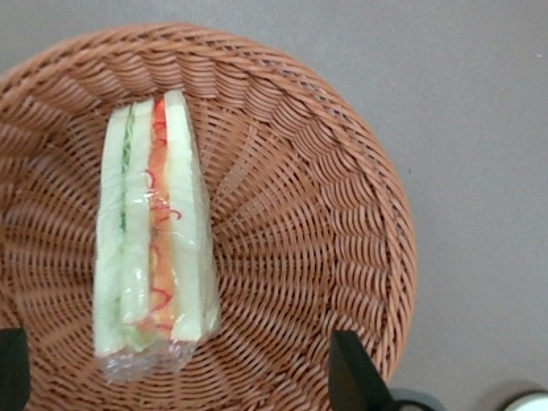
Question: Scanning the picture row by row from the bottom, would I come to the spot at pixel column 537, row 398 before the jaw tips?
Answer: yes

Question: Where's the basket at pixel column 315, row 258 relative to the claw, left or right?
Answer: right

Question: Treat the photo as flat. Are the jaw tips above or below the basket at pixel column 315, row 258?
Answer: below

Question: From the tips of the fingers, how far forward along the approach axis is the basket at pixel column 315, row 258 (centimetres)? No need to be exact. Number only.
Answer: 17

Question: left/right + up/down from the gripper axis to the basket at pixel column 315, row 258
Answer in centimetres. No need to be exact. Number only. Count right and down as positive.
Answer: (8, 3)

